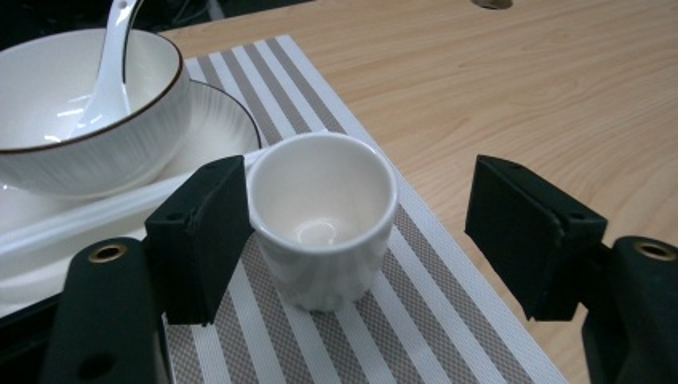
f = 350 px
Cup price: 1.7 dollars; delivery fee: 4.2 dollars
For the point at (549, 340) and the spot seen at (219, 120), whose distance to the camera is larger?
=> the spot seen at (219, 120)
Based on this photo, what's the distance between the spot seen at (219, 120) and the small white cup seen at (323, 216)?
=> roughly 110 mm
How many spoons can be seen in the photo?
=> One spoon
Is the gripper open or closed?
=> The gripper is open.
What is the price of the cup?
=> 1.7 dollars
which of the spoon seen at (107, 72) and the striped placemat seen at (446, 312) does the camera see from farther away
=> the spoon
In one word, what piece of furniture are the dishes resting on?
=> Table
